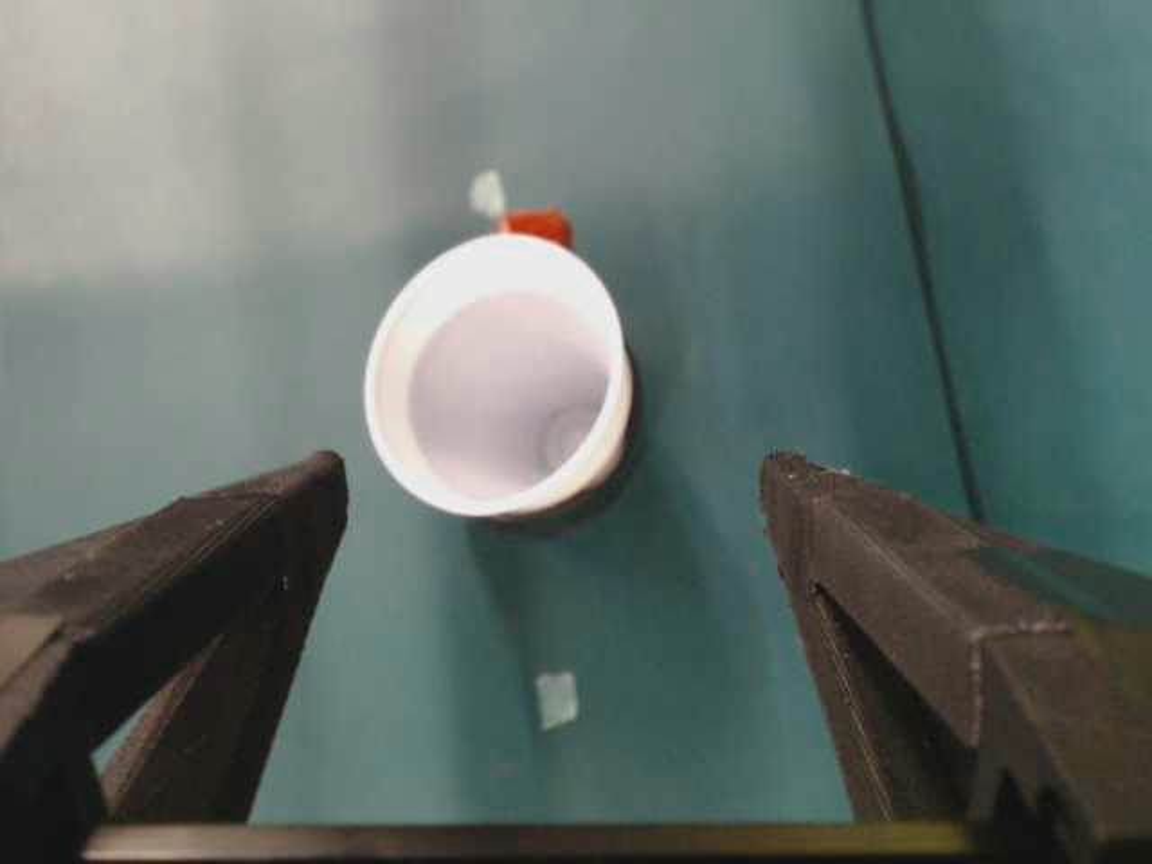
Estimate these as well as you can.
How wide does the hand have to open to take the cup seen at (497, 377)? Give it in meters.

approximately 0.076m

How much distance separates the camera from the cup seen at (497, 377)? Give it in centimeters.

approximately 36.5cm

